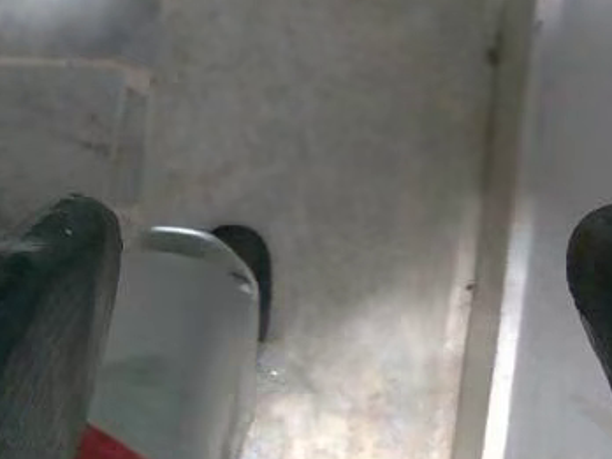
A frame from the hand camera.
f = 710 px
Camera-to-spot at <95, 259> range, in m?
0.089 m
From where this photo was taken, how far away is the spot at <391, 347>, in m?
0.643 m
How much distance separates the camera from the spot at <108, 299>, in m?
0.097 m
What depth would a depth sensor at the camera report for the spot at <282, 419>, in m?
0.651 m
